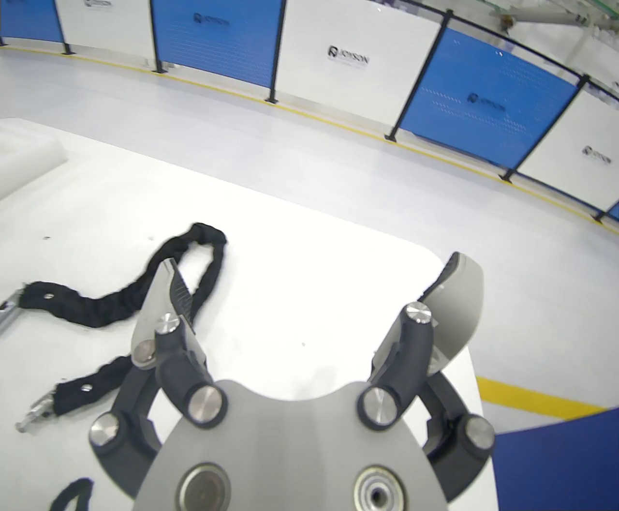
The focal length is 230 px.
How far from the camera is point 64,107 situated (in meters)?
1.767

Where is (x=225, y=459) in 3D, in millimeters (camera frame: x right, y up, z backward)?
(-16, -47, -50)

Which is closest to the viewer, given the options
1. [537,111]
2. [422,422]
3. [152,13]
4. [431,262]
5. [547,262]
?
[422,422]

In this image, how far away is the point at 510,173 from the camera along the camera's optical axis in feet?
8.083

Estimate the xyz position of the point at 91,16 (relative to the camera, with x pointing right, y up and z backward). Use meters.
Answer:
(-2.340, 2.687, -2.330)

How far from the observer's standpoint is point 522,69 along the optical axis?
1840 millimetres

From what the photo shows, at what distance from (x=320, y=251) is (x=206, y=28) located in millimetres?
3185

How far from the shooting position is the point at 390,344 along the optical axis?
0.080 meters

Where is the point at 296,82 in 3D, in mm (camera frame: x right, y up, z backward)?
(-11, 1809, -2443)

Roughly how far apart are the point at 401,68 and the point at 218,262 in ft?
9.032

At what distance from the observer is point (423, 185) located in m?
1.990

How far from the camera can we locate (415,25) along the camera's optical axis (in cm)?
186.3

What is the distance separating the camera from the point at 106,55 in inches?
105.30

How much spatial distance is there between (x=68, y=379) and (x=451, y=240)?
1.858 meters

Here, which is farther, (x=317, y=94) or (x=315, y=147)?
(x=317, y=94)

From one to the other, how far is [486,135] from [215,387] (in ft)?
10.731

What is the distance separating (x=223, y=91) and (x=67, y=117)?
1506 millimetres

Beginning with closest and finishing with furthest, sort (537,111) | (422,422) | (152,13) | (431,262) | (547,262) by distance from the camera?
(422,422)
(431,262)
(547,262)
(537,111)
(152,13)

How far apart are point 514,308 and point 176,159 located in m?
2.303

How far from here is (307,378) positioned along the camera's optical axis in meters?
0.249

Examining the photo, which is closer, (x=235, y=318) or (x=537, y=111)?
(x=235, y=318)

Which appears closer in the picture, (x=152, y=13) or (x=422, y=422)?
(x=422, y=422)

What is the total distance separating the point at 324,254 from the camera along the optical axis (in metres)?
0.376
